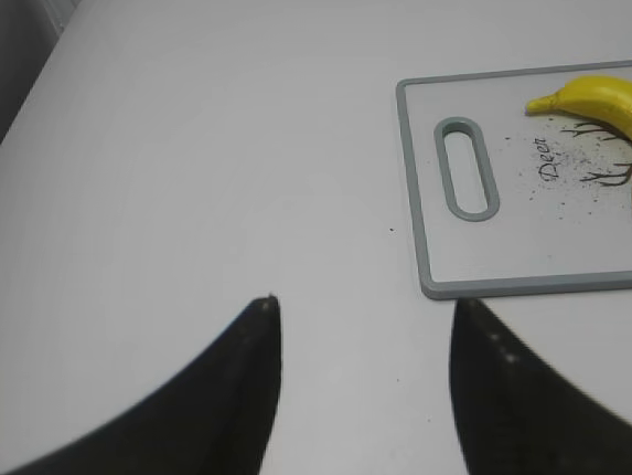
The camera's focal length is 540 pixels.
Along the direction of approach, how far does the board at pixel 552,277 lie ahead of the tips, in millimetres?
228

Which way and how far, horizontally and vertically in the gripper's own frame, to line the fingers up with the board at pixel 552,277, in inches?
right 5.1; down 4.3

